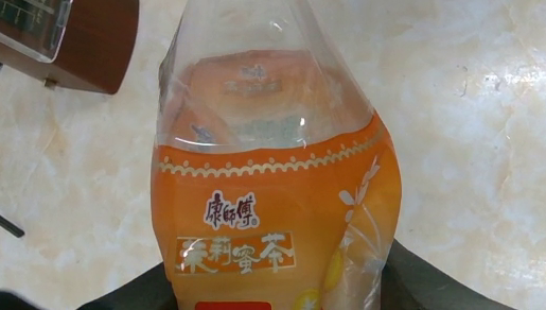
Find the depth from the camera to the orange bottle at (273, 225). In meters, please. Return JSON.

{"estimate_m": 0.083}

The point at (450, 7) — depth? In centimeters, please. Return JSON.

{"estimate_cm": 31.4}

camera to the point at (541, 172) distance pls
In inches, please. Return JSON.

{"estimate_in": 10.9}

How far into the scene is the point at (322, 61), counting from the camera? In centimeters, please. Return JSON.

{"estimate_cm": 9.8}

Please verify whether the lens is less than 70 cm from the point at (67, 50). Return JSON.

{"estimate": true}

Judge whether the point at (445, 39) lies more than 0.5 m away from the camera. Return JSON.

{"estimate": false}

